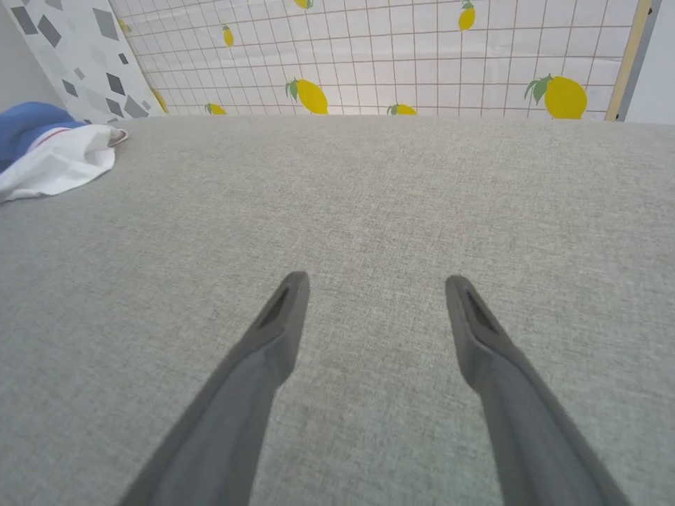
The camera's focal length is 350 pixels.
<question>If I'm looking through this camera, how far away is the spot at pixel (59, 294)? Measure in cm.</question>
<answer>19.8cm.</answer>
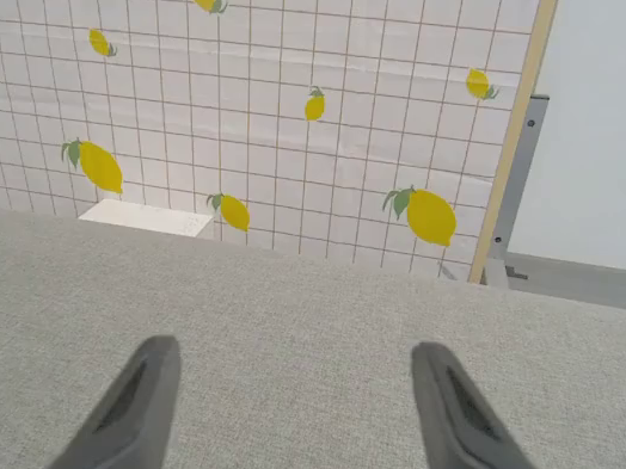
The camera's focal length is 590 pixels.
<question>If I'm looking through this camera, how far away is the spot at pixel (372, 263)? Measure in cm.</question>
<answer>102.0cm.</answer>
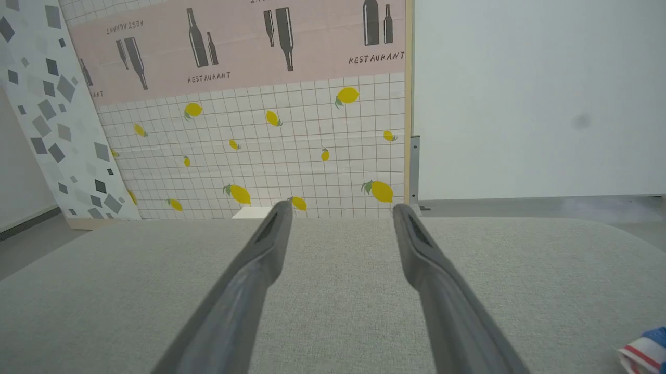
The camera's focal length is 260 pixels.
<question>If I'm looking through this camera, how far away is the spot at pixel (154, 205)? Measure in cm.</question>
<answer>119.6cm.</answer>
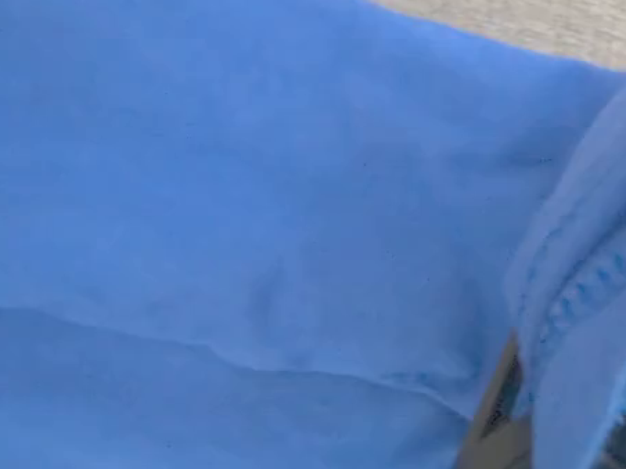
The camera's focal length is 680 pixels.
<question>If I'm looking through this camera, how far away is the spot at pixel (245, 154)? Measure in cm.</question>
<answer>18.0cm.</answer>
